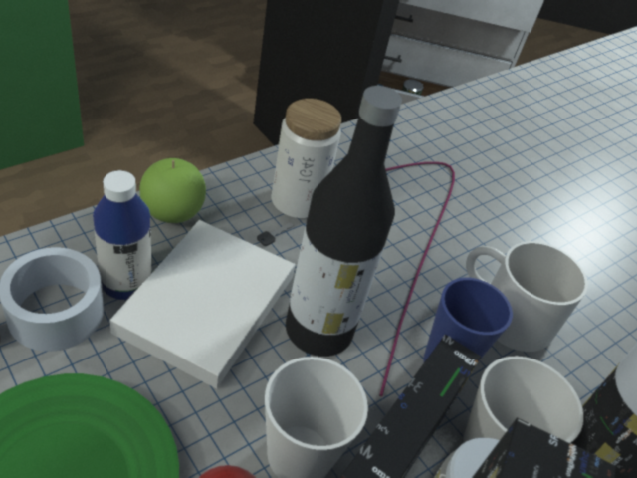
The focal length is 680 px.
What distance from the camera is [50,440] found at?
23.65 inches

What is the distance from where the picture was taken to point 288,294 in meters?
0.767

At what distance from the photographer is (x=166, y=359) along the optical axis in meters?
0.676

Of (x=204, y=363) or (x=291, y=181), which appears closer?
(x=204, y=363)

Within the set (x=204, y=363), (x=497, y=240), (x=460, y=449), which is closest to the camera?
(x=460, y=449)

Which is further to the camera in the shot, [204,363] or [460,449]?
[204,363]

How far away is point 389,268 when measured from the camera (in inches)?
32.30

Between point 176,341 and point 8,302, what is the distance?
166mm

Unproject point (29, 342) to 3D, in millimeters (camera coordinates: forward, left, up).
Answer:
(658, 286, -102)

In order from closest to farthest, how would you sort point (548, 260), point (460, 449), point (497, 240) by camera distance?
point (460, 449) < point (548, 260) < point (497, 240)

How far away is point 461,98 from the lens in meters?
1.101

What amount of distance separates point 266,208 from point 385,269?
0.552ft

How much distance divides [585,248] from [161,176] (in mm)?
546

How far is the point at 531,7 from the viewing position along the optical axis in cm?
196.9

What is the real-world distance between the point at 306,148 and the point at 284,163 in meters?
0.043

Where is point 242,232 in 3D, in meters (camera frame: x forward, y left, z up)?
(0.822, 0.092, 0.008)

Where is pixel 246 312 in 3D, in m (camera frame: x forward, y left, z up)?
(0.710, 0.076, -0.077)

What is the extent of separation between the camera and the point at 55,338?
653 millimetres

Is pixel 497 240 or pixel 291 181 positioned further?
pixel 497 240

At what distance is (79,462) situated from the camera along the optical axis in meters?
0.592

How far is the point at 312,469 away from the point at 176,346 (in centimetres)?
18.5

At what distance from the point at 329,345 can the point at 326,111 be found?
0.268m

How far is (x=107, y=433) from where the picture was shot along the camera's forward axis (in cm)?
61.4
